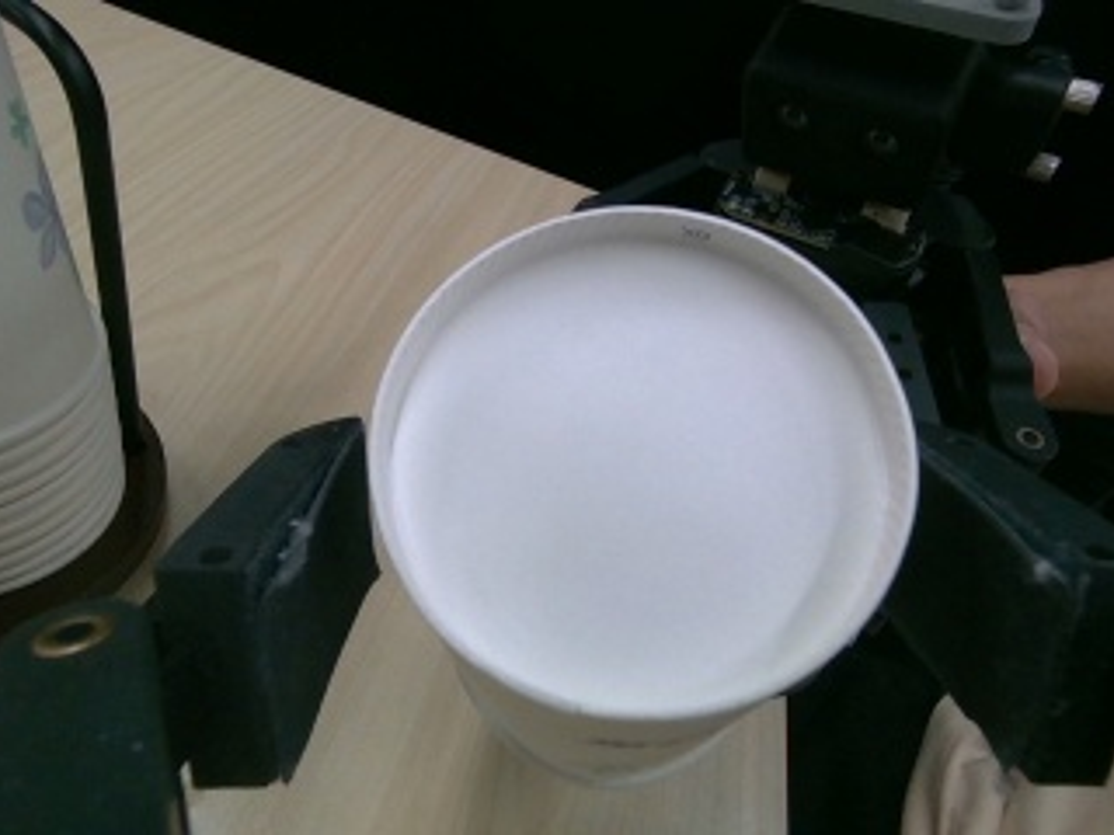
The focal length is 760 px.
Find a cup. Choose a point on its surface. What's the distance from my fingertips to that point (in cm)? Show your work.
Where the fingertips would meet: pixel (615, 460), depth ≈ 11.2 cm
Cup: pixel (642, 436), depth ≈ 7.7 cm
Ahead = object depth - fingertip depth = 7.7 - 11.2 = -3.5 cm
Right of the fingertips ≈ -0.1 cm
Down from the fingertips ≈ -0.5 cm
Straight-line distance = √(ahead² + right² + down²) = √((-3.5)² + (-0.1)² + (-0.5)²) = 3.5 cm
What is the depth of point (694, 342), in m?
0.081
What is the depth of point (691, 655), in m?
0.071
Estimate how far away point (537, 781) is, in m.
0.199
